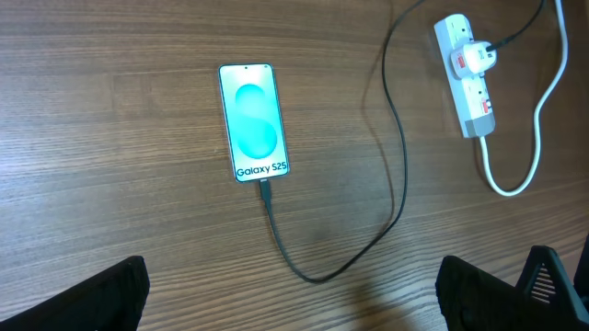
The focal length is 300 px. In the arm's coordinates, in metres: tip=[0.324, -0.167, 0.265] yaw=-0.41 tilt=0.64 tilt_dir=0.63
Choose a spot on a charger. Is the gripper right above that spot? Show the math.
Charger: pixel (265, 191)
Where the gripper would land: (211, 213)
Gap right in the picture ≈ 0.066 m
Gap up in the picture ≈ 0.026 m
Picture right, in the arm's axes = (cos(yaw), sin(yaw)) = (cos(-0.41), sin(-0.41)) = (0.917, -0.399)
Picture up, in the arm's axes = (-sin(yaw), cos(yaw)) = (0.399, 0.917)
Move = gap right × picture right + gap up × picture up = 0.066 × (0.917, -0.399) + 0.026 × (0.399, 0.917) = (0.071, -0.002) m
Goal = tip + move = (0.324, -0.167) + (0.071, -0.002) = (0.395, -0.169) m
Distance to move = √(0.071² + (-0.002)²) = 0.071 m
Lined up (within 0.02 m)? 0.071 ≥ 0.02, so no
